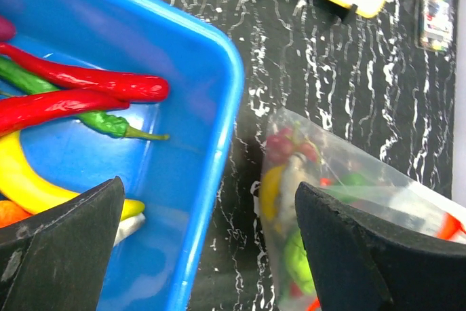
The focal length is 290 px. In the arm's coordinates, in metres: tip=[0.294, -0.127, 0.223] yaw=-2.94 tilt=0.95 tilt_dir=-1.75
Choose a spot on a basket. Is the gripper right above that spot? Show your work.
Basket: pixel (214, 73)
Going straight down, the gripper lands at: (127, 165)
Offset right in the image ≈ 0.058 m
Offset up in the image ≈ 0.087 m
Image right, in the arm's axes = (cos(yaw), sin(yaw)) = (cos(-2.94), sin(-2.94)) = (-0.980, -0.200)
Image up, in the arm's axes = (-sin(yaw), cos(yaw)) = (0.200, -0.980)
Move = offset right × image right + offset up × image up = 0.058 × (-0.980, -0.200) + 0.087 × (0.200, -0.980) = (-0.039, -0.097) m
Goal = tip + move = (0.294, -0.127) + (-0.039, -0.097) = (0.255, -0.224) m
Length of the move = √((-0.039)² + (-0.097)²) = 0.105 m
Lined up (within 0.02 m)? 0.105 ≥ 0.02, so no
